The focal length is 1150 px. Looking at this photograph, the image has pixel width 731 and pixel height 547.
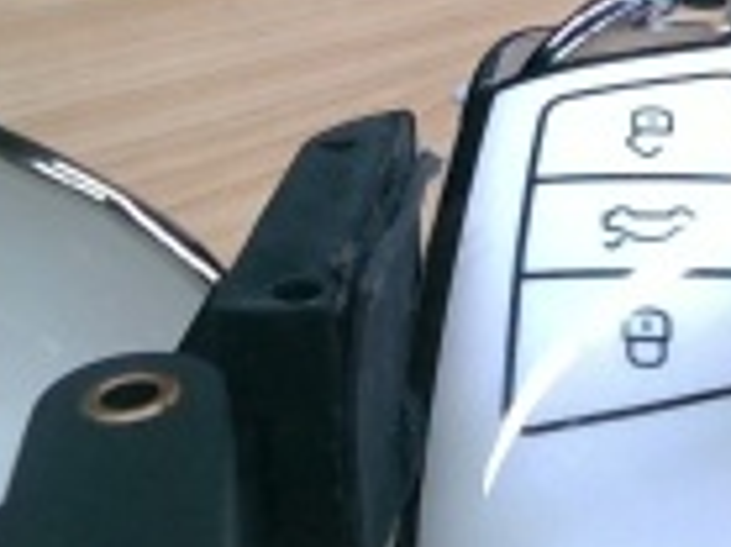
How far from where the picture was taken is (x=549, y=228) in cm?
9.9

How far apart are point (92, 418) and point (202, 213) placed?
0.27m

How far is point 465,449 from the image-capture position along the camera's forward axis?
88 millimetres

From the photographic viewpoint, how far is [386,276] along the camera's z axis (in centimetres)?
8.7

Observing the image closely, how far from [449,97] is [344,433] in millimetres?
308

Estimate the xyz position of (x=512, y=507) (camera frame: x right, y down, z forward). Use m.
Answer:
(0.011, 0.017, 0.085)

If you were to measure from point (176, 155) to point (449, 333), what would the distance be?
26.7 cm

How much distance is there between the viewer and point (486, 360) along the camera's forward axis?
0.09 m

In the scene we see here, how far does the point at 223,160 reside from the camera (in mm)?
349

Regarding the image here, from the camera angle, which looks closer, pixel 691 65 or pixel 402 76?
pixel 691 65

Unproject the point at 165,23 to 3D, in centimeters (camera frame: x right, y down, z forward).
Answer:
(-6.6, -8.4, 39.0)

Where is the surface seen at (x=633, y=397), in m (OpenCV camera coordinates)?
(0.021, 0.010, 0.088)

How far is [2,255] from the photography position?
0.22 m

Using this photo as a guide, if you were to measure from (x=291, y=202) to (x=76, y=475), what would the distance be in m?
0.03

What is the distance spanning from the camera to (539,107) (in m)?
0.12

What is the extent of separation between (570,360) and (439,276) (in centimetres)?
1.4

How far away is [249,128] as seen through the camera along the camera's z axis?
359 mm

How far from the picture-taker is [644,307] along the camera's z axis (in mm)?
92
